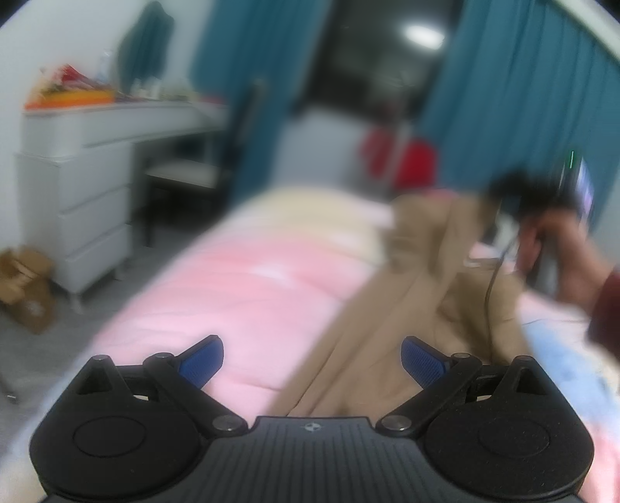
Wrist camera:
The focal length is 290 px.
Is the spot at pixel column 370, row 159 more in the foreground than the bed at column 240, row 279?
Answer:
no
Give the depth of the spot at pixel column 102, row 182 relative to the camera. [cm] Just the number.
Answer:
76.4
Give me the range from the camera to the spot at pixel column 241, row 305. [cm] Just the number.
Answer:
26.9
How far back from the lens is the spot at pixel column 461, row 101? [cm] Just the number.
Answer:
127.5
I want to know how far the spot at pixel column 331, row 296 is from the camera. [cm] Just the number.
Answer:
30.8
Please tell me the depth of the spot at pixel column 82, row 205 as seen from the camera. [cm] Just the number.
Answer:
71.3
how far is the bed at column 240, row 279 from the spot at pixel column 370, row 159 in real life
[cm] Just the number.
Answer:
145.0
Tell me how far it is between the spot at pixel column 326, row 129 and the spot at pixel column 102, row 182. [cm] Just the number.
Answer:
131.4
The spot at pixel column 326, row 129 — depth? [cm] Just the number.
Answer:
163.4
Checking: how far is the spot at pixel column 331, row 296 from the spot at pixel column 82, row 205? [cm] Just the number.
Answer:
90.3
